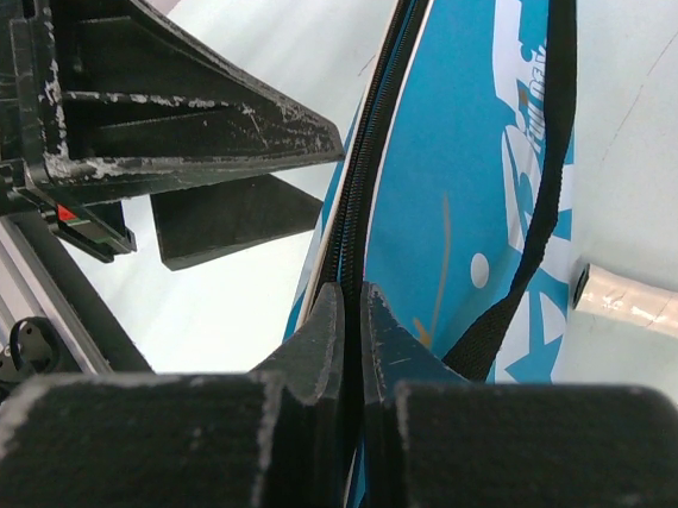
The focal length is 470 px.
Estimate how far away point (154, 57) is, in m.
0.146
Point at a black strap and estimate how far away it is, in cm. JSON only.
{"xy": [544, 192], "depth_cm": 30.5}
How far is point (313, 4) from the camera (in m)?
0.435
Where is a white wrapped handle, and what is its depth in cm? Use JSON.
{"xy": [651, 303], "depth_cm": 27.0}
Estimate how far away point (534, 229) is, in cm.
29.1
